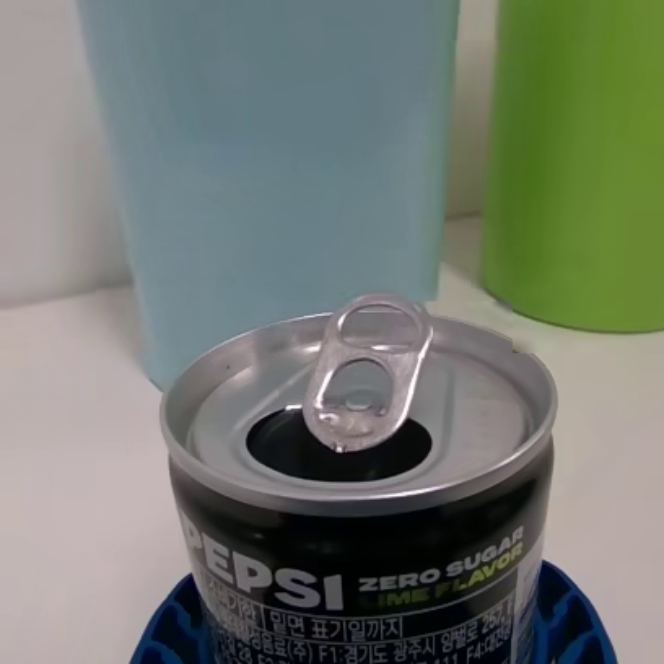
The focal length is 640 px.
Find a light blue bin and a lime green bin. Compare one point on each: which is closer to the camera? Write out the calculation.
Light blue bin: pixel (272, 69), depth ≈ 20.9 cm
Lime green bin: pixel (635, 57), depth ≈ 30.2 cm
Depths: 20.9 < 30.2
Answer: light blue bin
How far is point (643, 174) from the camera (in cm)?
32.6
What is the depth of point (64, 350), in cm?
35.7
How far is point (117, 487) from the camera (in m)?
0.261
